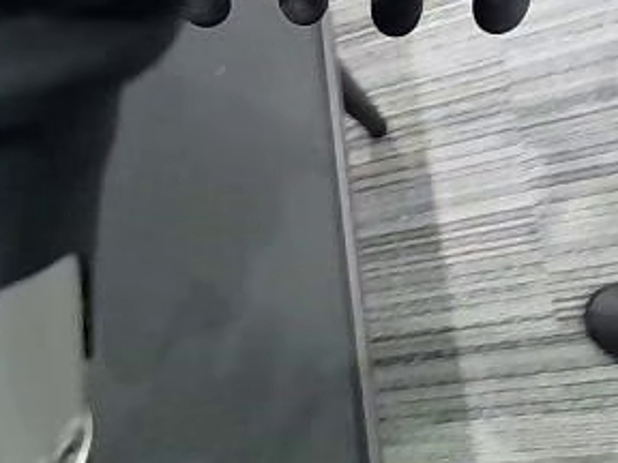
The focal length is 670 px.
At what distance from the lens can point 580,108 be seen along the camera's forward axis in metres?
0.573

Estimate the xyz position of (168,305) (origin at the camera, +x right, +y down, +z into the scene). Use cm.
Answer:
(-4.5, 2.3, 22.6)

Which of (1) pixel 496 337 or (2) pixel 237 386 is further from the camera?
(1) pixel 496 337

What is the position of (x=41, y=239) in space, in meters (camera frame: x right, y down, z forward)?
(-0.024, 0.001, 0.063)

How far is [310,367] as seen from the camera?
0.317 metres

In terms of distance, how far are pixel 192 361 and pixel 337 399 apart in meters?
0.126

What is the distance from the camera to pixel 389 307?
61.8 cm

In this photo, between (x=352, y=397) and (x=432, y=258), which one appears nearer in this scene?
(x=352, y=397)

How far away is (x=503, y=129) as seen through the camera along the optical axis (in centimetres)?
59.7

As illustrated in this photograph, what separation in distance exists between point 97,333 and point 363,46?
0.533 metres

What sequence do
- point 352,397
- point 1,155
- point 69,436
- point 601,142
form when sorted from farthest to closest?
point 601,142
point 352,397
point 69,436
point 1,155

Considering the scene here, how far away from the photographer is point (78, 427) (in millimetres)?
80

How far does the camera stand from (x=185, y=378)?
0.228 meters

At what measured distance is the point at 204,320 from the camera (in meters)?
0.245

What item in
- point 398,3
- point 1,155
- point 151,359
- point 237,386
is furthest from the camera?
point 237,386

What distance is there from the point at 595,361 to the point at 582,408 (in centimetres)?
3.8

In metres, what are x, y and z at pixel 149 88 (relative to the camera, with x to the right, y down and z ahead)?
(-0.055, -0.049, 0.235)

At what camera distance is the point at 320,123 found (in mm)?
386

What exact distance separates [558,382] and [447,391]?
92mm

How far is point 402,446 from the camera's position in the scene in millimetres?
596

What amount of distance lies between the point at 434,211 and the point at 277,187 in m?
0.321

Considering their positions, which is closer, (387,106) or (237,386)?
(237,386)
